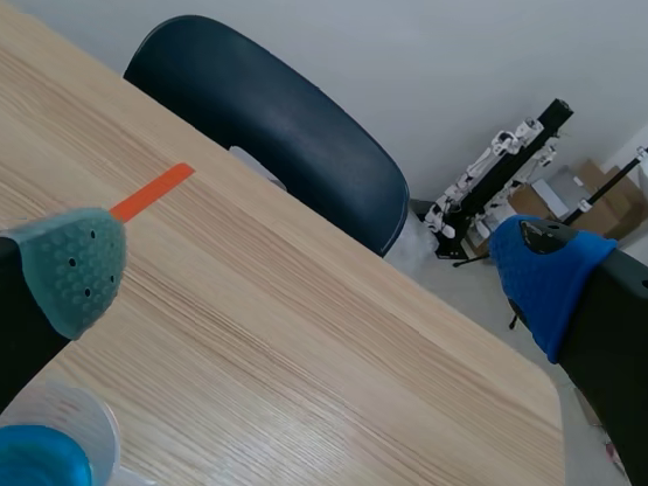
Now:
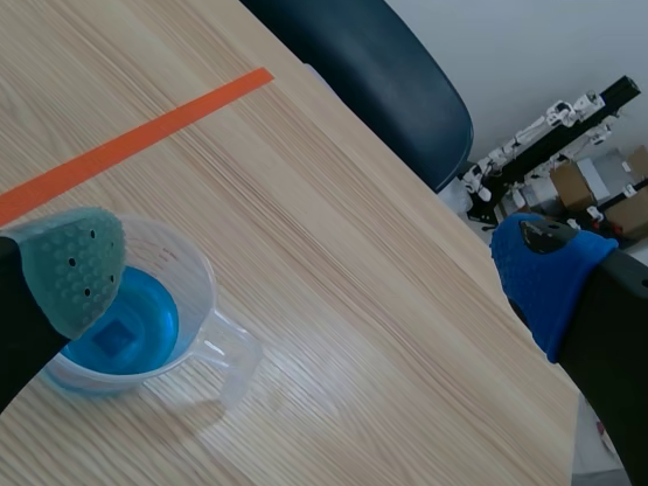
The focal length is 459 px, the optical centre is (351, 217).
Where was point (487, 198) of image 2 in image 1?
[451, 234]
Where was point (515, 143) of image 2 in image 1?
[467, 177]
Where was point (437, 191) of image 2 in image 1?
[383, 253]
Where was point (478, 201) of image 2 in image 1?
[443, 239]
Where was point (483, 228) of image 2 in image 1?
[454, 264]
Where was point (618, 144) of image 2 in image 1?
[566, 161]
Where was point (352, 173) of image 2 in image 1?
[288, 254]
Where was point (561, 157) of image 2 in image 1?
[514, 183]
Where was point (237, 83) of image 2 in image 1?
[155, 183]
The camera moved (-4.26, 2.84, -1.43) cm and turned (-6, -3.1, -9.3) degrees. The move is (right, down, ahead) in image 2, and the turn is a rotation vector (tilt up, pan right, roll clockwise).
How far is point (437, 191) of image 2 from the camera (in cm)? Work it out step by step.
In image 1: (383, 253)
Lens distortion: small
Without the rotation = (383, 253) rotated by (6, 3.1, 9.3) degrees = (405, 212)
Disparity in x = 405 - 437 = -32 px
Pixels from centre = 405 - 351 = 54 px
Depth = (focal length · move right - pixels from centre · move ahead) / disparity = (459 · (-4.26) - 54 · (-1.43)) / (-32) = (-1955.34 - (-77.22)) / (-32) = -1878.12 / (-32) = 58.7 cm
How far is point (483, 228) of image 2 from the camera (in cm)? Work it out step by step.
In image 1: (454, 264)
Lens distortion: small
Without the rotation = (454, 264) rotated by (6, 3.1, 9.3) degrees = (474, 234)
Disparity in x = 474 - 483 = -9 px, too small to triangulate
Depth ≈ 194.8 cm
